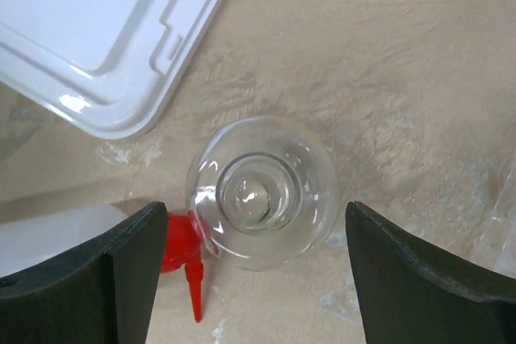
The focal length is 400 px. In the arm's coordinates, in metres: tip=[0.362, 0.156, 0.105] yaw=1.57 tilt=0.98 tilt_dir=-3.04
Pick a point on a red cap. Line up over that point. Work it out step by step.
Red cap: pixel (183, 240)
Spot straight below the gripper: (268, 208)
Error right in the image ≈ -0.049 m
Error up in the image ≈ -0.018 m
Image right, in the arm's axes = (cos(yaw), sin(yaw)) = (cos(1.57), sin(1.57)) = (0.001, 1.000)
Image up, in the arm's axes = (-sin(yaw), cos(yaw)) = (-1.000, 0.001)
Move = error right · image right + error up · image up = -0.049 · (0.001, 1.000) + (-0.018) · (-1.000, 0.001) = (0.018, -0.049) m
Goal = tip + move = (0.362, 0.156) + (0.018, -0.049) = (0.380, 0.107) m
Distance to move = √(0.018² + (-0.049)²) = 0.052 m
Already lined up (within 0.02 m)? 0.052 ≥ 0.02, so no
